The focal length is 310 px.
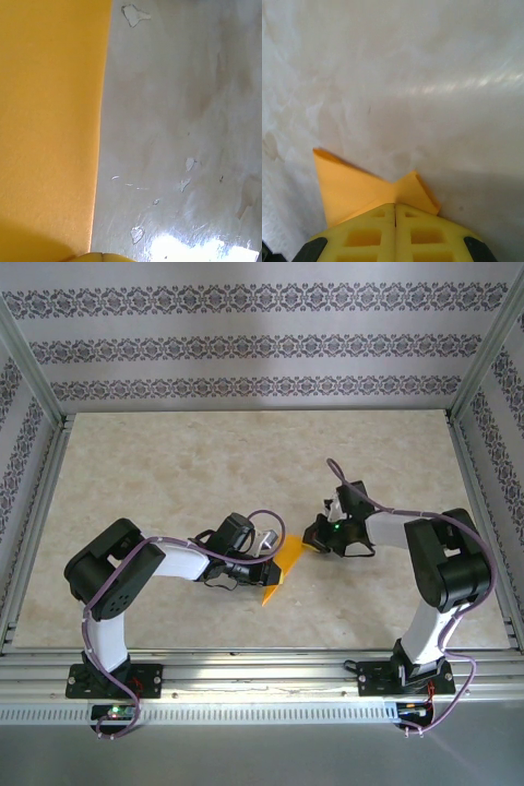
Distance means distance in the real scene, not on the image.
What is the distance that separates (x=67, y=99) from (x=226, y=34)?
0.402ft

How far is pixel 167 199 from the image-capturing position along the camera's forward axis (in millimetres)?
132

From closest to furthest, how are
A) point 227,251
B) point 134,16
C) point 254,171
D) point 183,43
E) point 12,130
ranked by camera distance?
1. point 12,130
2. point 134,16
3. point 183,43
4. point 227,251
5. point 254,171

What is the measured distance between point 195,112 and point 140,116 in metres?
0.04

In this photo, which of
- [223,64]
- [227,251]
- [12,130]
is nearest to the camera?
[12,130]

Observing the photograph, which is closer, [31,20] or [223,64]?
[31,20]

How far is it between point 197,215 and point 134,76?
8.5 centimetres

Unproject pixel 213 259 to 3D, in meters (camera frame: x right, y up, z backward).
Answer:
(0.048, -0.075, -0.181)

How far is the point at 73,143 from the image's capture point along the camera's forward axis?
84mm

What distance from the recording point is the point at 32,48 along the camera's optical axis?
0.07 metres

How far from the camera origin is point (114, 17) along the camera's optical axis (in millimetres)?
100

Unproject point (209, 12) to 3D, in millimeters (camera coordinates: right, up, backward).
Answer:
(37, 56, -157)

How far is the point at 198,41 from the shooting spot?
5.83 inches

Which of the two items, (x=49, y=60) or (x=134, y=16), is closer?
(x=49, y=60)

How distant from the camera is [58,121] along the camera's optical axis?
80mm

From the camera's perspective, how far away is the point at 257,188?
0.803ft

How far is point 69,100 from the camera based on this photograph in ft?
0.27

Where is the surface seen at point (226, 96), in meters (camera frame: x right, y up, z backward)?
(0.053, 0.019, -0.181)

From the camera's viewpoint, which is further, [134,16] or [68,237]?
[134,16]

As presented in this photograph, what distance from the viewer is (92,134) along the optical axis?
9.0cm

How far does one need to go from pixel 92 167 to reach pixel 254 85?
0.17 m

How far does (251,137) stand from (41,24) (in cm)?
18.4

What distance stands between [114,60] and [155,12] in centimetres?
3.1
